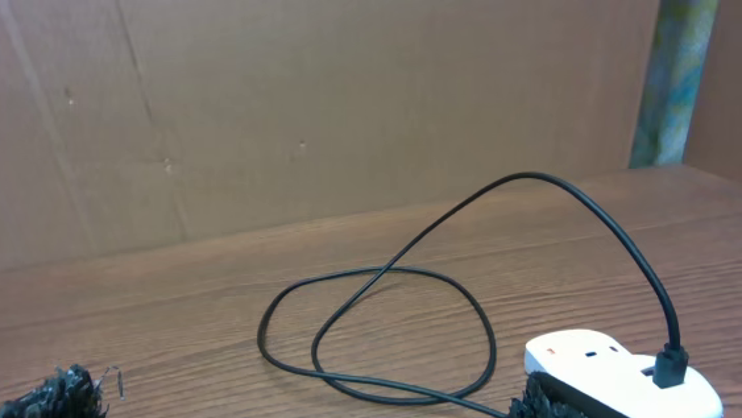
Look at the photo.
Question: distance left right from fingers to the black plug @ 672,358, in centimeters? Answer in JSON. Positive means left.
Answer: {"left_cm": -12.5}

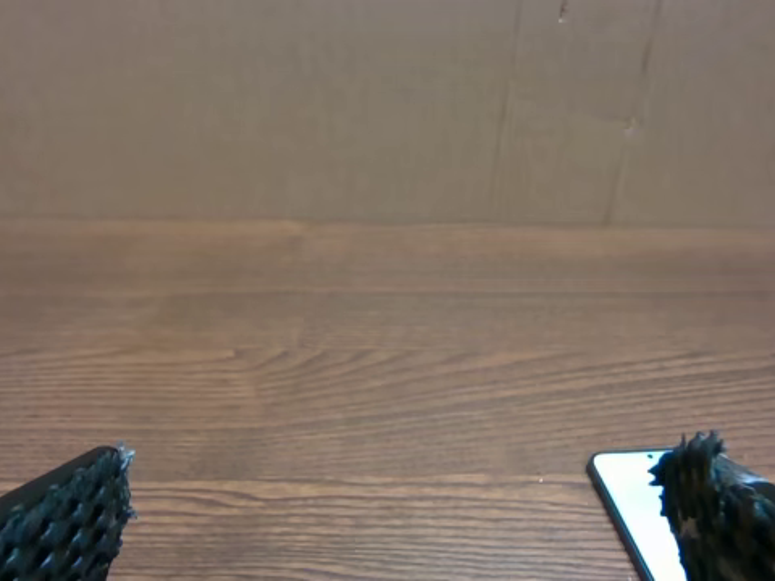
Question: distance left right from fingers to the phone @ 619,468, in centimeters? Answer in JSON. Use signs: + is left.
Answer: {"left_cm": -13.8}

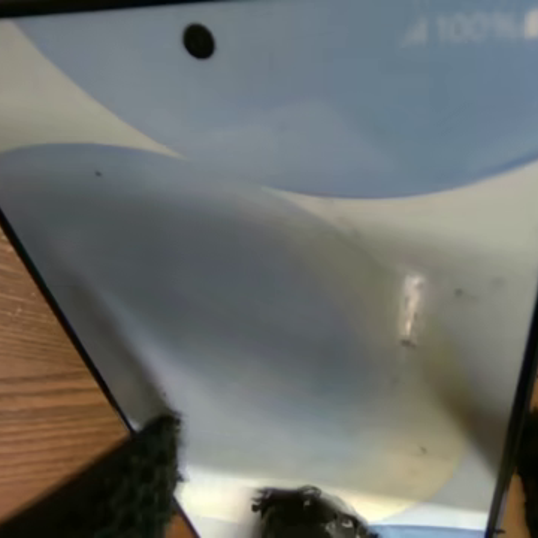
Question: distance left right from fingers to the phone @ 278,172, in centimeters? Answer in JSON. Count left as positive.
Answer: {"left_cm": 0.6}

